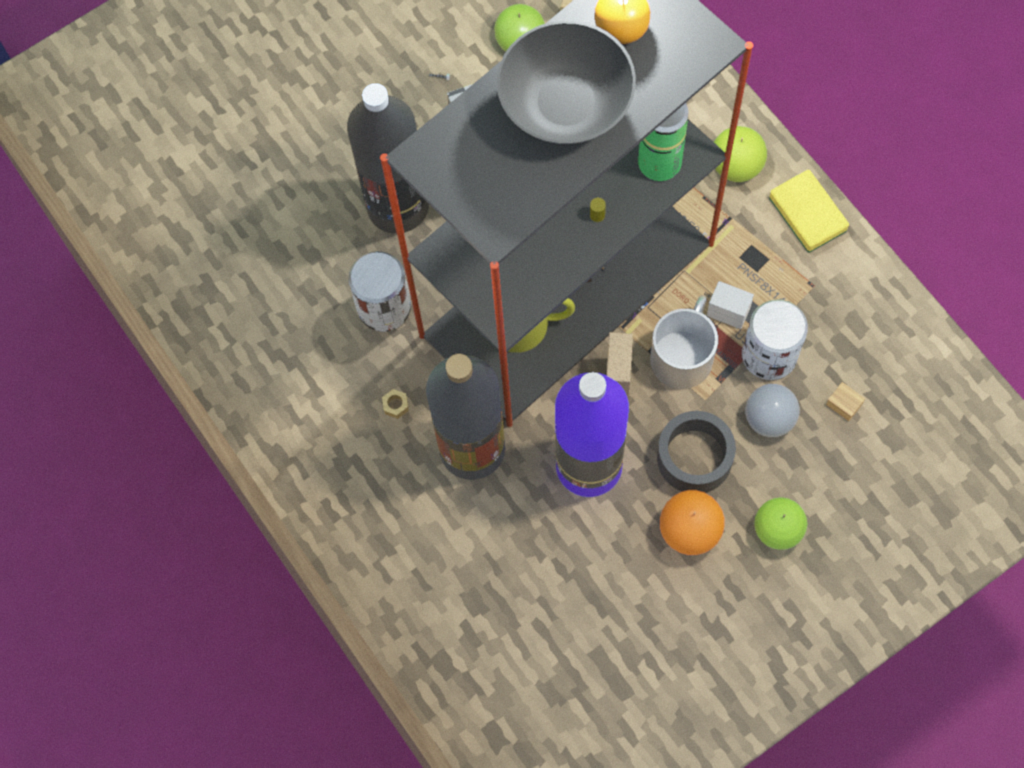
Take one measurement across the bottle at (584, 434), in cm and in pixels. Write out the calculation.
Real span ≈ 8.5 cm
Edge pixels: (555, 434), (625, 434)
Apparent span = 625 − 555 = 70 px
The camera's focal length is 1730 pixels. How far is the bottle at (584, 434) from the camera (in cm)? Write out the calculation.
Depth = focal length × real span ÷ apparent span = 1730 × 8.5 ÷ 70 = 210.1 cm
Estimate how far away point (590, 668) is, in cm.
219.5
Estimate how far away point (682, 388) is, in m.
2.315
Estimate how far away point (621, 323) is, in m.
2.349
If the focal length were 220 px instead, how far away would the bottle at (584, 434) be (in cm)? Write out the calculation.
Depth = focal length × real span ÷ apparent span = 220 × 8.5 ÷ 70 = 26.7 cm
